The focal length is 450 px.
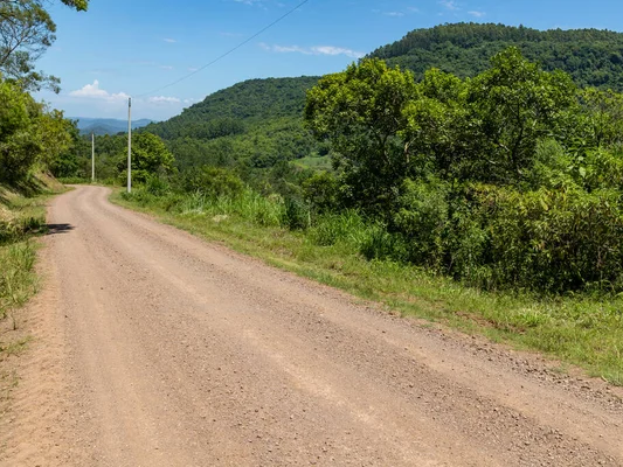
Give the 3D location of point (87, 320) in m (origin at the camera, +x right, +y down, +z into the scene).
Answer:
(-3.00, 1.16, 6.08)

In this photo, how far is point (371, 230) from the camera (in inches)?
458

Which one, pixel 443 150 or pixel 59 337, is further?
pixel 443 150

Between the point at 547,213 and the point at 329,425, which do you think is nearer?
the point at 329,425

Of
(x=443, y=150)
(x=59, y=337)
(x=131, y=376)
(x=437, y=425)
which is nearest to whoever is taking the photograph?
(x=437, y=425)

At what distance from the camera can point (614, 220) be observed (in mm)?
7568

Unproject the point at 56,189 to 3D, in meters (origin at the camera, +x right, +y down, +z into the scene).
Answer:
(-24.82, -4.27, 44.42)

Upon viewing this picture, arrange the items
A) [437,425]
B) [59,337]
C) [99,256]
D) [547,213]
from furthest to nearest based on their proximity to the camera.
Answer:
[99,256] → [547,213] → [59,337] → [437,425]

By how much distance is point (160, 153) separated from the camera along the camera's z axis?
69.5m

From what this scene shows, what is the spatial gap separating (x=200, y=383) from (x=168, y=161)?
7129 cm

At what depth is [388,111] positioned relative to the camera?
13967 mm

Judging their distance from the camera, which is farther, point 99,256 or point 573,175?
point 99,256

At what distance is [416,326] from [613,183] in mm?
5342

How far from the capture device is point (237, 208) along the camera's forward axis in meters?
17.0

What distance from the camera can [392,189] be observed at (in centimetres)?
1393

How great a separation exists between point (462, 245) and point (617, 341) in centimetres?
424

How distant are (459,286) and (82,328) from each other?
625cm

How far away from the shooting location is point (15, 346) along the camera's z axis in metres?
5.20

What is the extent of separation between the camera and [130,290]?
7.55 m

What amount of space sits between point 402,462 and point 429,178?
8678mm

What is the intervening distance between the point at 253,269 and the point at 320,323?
365 cm

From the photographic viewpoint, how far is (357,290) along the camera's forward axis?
772 centimetres

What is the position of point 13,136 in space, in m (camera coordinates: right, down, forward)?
(-10.76, -3.53, 16.49)
